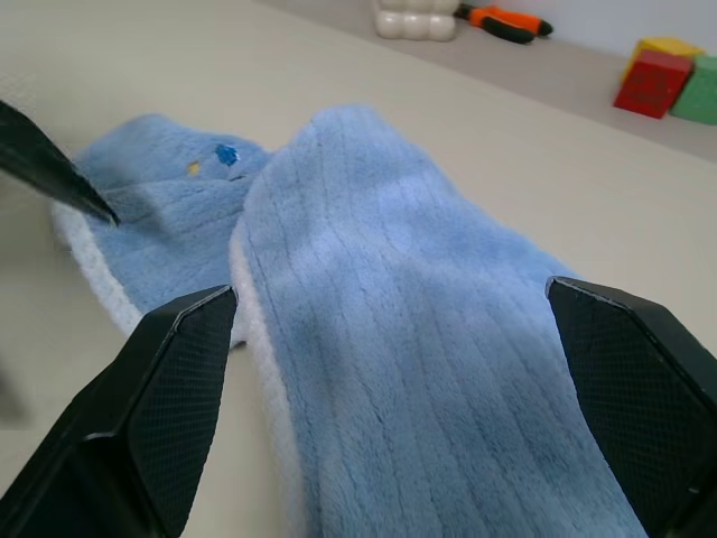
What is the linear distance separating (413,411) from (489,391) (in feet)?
0.076

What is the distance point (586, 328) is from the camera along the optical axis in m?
0.088

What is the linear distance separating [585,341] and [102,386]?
0.086 metres

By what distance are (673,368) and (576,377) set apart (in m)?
0.029

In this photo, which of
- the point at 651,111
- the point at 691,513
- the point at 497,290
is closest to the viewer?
the point at 691,513

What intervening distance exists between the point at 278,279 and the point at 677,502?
0.124m

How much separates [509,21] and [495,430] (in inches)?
20.39

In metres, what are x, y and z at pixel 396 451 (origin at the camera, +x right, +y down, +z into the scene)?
(0.012, 0.049, 0.118)

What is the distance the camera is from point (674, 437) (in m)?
0.062

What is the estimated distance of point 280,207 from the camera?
0.593 feet

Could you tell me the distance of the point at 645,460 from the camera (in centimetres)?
6.8

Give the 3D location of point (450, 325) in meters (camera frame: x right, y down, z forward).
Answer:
(0.033, 0.019, 0.147)

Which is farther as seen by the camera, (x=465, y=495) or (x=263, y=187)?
(x=263, y=187)

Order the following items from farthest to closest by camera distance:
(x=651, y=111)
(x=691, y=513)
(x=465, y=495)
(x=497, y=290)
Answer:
(x=651, y=111) > (x=497, y=290) > (x=465, y=495) > (x=691, y=513)

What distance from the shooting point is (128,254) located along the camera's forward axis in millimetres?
173

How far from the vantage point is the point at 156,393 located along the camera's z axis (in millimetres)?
64

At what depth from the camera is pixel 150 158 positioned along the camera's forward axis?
0.214 m

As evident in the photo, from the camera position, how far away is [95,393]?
61mm

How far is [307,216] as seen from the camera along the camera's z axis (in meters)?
0.181

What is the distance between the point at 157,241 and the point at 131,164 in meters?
0.058

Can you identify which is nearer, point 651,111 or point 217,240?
point 217,240

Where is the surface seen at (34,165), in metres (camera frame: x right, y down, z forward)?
(-0.104, -0.034, 0.143)
